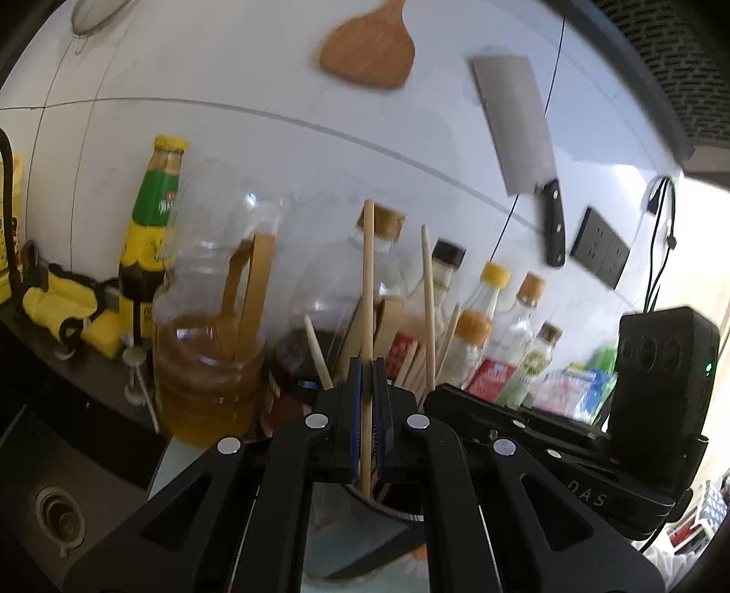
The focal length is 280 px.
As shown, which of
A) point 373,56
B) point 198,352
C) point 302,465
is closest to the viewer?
point 302,465

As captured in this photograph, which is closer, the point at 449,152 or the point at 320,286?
the point at 320,286

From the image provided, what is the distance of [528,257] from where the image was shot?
1.092 ft

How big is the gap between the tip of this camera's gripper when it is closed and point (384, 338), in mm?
70

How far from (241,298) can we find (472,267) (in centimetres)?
26.4

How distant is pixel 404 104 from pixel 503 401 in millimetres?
416

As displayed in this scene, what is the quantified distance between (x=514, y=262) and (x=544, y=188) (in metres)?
0.109

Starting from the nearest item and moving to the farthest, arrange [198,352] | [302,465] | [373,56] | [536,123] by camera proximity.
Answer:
[302,465], [198,352], [373,56], [536,123]

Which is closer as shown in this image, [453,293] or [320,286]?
[320,286]

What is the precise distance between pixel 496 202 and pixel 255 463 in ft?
1.121

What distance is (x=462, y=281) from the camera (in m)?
0.335

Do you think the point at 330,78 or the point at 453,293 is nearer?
the point at 330,78

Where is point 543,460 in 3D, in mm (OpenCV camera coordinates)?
(70, 64, 79)

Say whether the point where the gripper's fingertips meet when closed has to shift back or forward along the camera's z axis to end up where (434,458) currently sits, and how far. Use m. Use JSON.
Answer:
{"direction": "back", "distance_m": 0.069}

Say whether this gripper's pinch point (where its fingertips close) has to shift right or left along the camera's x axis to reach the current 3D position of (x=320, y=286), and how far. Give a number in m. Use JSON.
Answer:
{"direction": "left", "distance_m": 0.032}

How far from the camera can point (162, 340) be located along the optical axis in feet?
0.582

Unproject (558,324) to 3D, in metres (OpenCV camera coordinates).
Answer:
(0.325, 0.046, 0.387)

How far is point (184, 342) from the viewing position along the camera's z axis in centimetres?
17.8

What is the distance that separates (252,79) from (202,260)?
0.201 m

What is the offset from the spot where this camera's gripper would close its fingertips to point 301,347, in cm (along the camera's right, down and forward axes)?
(-5.4, 0.9, 10.9)

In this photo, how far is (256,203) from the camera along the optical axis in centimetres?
17.9

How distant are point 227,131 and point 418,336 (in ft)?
0.964

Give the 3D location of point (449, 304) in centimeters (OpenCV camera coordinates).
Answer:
(10.8, 1.0, 34.6)

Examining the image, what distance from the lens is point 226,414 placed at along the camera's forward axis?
217mm

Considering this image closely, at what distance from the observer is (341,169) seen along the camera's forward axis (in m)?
0.269

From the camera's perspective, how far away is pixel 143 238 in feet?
0.666

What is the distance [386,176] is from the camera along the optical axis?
0.277 metres
